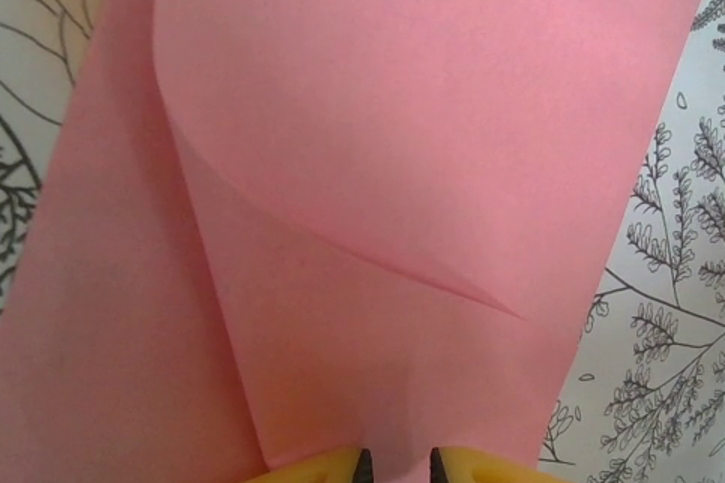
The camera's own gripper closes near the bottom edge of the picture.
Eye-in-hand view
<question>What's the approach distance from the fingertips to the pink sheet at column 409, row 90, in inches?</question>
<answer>0.7 inches</answer>
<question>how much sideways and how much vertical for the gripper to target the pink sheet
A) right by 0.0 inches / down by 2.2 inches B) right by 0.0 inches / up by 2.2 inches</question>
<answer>B</answer>
